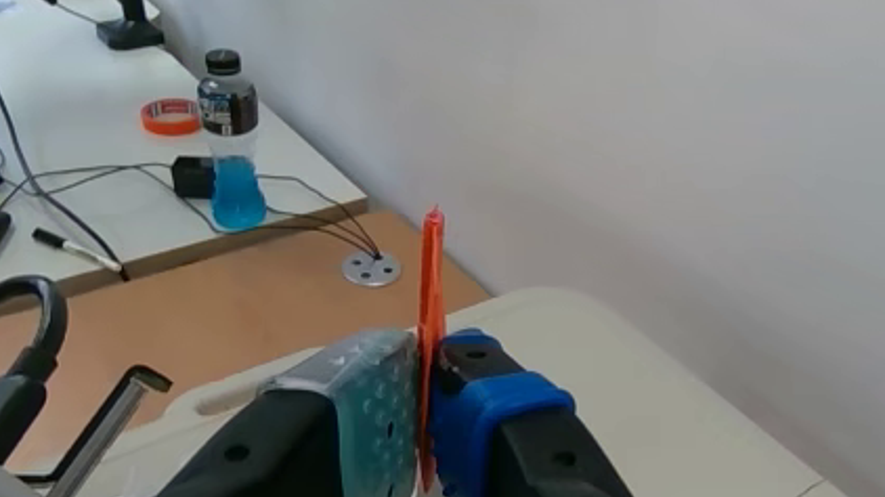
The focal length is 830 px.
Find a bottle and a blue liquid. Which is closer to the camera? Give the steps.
Bottle: pixel (229, 105), depth ≈ 96.8 cm
Blue liquid: pixel (238, 202), depth ≈ 106.8 cm
Compare the depths: 96.8 < 106.8
Closer to the camera: bottle
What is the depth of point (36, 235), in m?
1.006
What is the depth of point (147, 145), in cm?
121.1
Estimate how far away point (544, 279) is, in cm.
94.2
